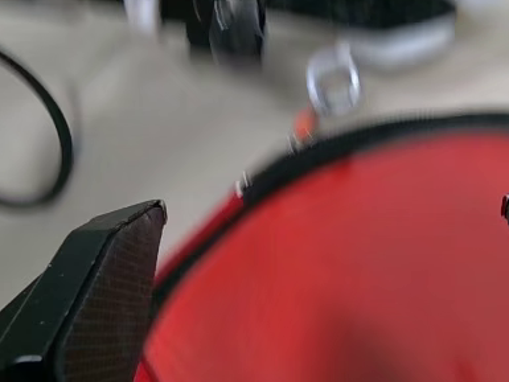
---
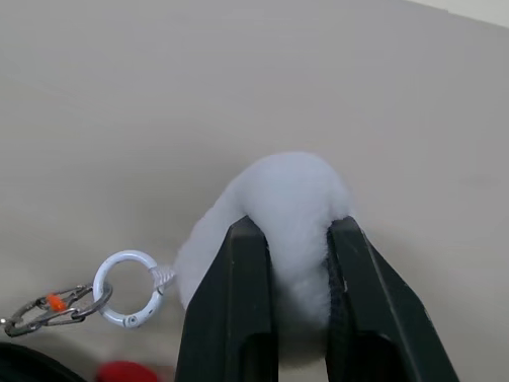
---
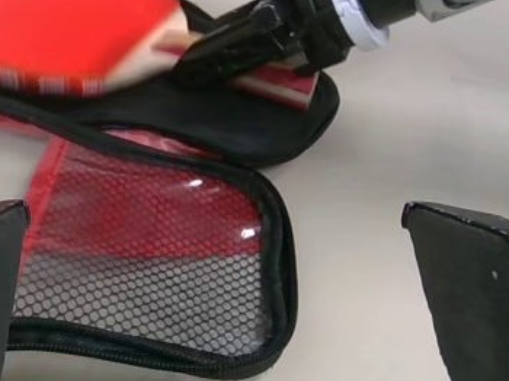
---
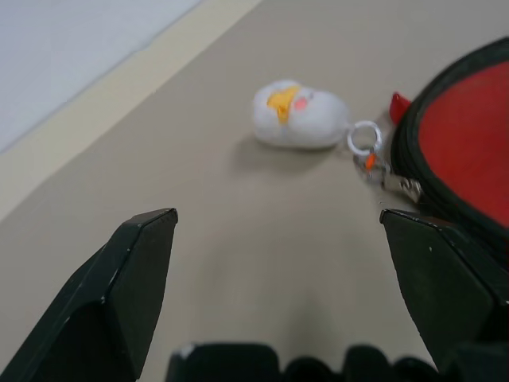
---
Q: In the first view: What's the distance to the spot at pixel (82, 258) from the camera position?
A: The camera is 7.4 cm from the spot at pixel (82, 258).
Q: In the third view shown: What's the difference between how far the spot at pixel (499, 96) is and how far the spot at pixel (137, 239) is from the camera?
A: About 11.5 cm.
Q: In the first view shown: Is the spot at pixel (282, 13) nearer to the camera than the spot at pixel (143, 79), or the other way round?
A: The spot at pixel (282, 13), it seems.
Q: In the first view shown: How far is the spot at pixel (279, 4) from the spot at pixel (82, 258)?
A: Just about 13.9 cm.
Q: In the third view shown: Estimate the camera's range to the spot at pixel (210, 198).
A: 26.8 cm or so.
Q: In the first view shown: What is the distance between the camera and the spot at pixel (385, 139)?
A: The camera is 17.4 cm from the spot at pixel (385, 139).
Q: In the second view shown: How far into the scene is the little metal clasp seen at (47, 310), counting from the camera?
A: Looks like 13.3 cm.
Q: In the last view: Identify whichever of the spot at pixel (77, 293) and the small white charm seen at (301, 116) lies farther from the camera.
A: I think the small white charm seen at (301, 116).
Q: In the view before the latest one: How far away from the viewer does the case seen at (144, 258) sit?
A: The camera is 24.0 cm from the case seen at (144, 258).
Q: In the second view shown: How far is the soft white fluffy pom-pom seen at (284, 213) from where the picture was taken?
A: Approximately 7.6 cm.
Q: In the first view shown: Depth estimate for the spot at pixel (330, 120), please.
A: It's 20.2 cm away.
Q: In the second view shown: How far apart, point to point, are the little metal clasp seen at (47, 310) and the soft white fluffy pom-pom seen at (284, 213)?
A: They're about 10.1 cm apart.
